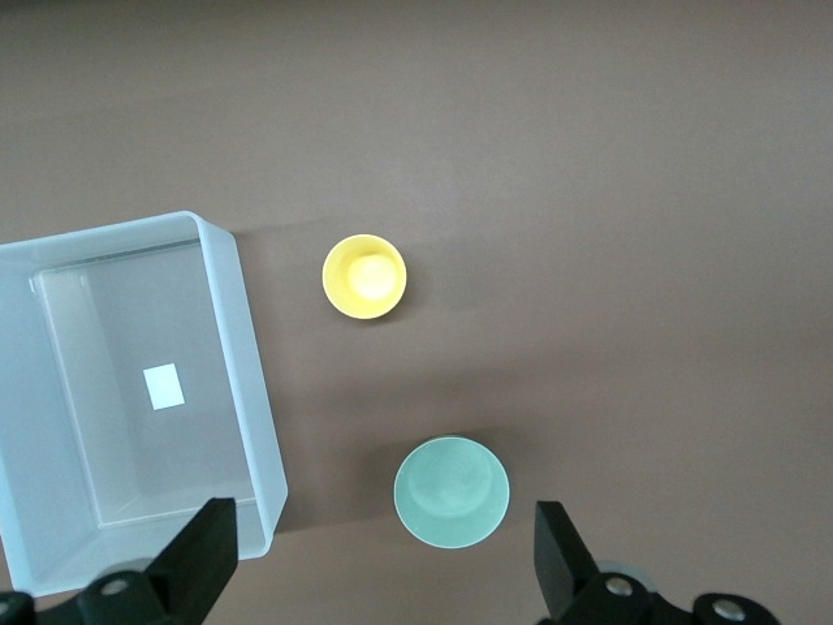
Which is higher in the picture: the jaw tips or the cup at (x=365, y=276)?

the cup at (x=365, y=276)

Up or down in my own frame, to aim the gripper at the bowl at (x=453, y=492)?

down

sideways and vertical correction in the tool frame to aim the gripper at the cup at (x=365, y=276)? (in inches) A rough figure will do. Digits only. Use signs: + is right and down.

(-2, -3)

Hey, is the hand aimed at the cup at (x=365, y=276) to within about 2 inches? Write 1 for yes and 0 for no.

0

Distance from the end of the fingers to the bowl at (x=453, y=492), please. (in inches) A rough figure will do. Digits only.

16

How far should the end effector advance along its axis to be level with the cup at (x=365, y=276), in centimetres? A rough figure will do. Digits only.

37

